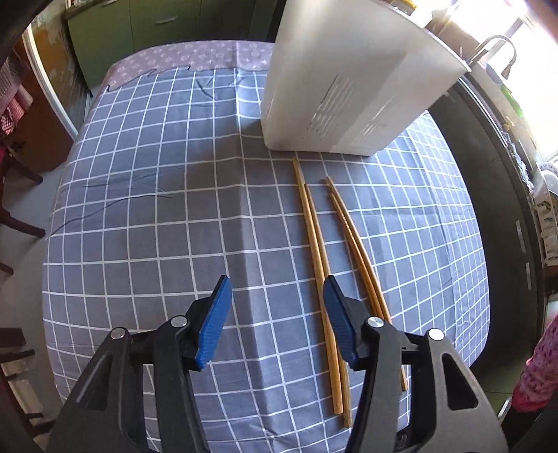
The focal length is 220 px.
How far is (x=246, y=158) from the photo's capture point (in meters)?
0.18

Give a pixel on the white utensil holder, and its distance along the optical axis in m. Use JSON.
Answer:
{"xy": [349, 87], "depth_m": 0.119}

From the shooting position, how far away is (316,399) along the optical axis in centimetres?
13.6

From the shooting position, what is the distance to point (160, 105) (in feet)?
0.60

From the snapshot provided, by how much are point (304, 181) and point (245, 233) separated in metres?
0.07

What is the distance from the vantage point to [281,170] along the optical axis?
0.622ft

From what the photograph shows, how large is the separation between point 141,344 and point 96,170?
180 mm

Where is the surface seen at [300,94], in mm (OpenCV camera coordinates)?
(16, -91, 126)

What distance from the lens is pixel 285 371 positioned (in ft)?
0.46

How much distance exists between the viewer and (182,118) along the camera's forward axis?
18.4 centimetres

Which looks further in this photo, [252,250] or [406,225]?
[406,225]

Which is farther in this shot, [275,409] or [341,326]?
[275,409]

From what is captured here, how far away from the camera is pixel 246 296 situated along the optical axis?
152 millimetres

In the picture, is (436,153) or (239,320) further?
(436,153)

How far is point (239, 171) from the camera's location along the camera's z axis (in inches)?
7.07

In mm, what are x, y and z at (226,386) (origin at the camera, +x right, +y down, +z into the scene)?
(-38, 120, 127)

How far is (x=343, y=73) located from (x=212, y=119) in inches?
5.41

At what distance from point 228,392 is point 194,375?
29 millimetres

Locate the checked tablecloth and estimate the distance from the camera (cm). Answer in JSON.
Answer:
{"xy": [157, 216], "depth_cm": 15.3}
